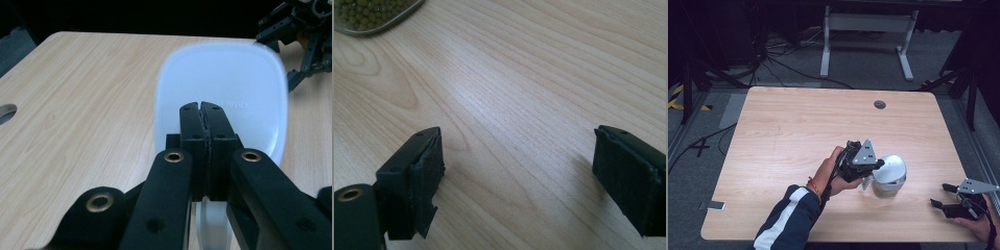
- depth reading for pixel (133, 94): 35.4 centimetres
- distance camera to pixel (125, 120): 32.2 centimetres
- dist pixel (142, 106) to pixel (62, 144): 11.9 centimetres
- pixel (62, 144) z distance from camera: 31.6 centimetres
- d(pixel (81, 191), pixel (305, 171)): 24.9 centimetres
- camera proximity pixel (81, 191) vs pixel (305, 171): Pixel (305, 171)
